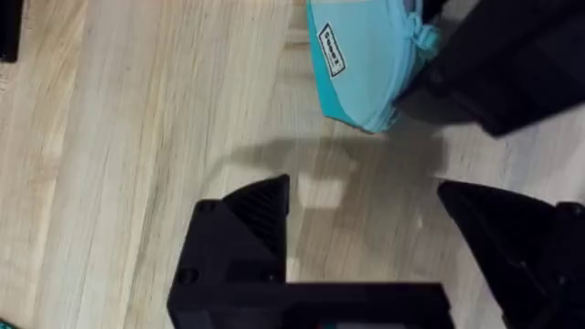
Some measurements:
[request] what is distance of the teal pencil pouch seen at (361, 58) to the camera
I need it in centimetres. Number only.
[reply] 19.4
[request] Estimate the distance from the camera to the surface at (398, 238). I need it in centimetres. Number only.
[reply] 26.3
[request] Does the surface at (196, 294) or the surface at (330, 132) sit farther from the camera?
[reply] surface at (330, 132)
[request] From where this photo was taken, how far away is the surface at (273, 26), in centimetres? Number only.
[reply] 27.4
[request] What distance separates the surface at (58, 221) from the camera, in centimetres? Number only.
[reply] 30.5
